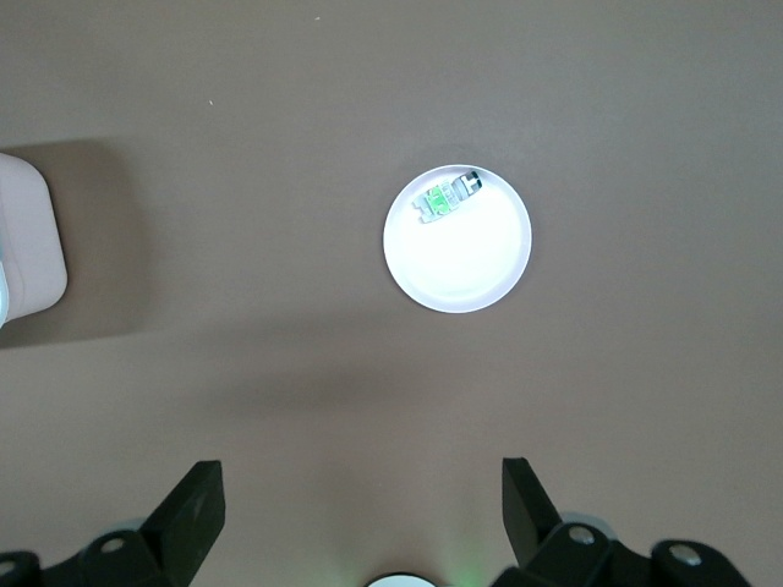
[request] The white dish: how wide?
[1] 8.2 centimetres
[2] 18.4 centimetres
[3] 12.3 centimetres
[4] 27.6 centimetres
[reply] [2] 18.4 centimetres
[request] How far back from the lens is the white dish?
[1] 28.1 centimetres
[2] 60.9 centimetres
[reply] [2] 60.9 centimetres
